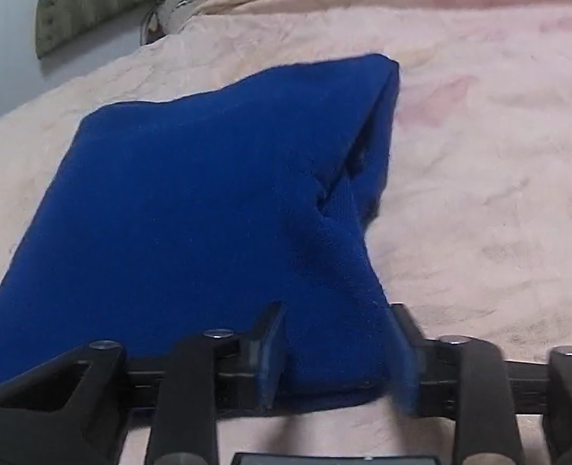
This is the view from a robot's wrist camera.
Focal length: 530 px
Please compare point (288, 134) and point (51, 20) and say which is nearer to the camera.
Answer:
Point (288, 134)
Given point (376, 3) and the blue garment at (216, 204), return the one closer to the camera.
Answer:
The blue garment at (216, 204)
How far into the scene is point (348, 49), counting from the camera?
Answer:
Roughly 16.2 in
